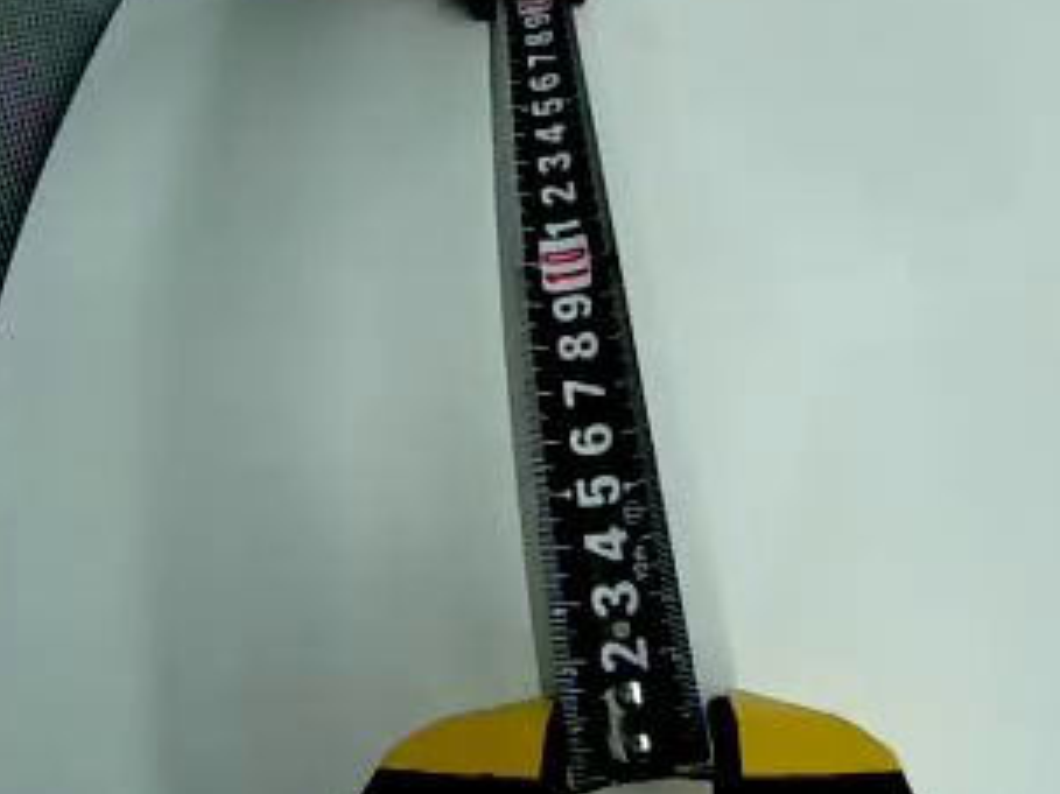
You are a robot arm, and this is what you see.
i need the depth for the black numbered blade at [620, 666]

~11.3 centimetres

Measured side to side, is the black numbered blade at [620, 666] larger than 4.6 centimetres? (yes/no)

no

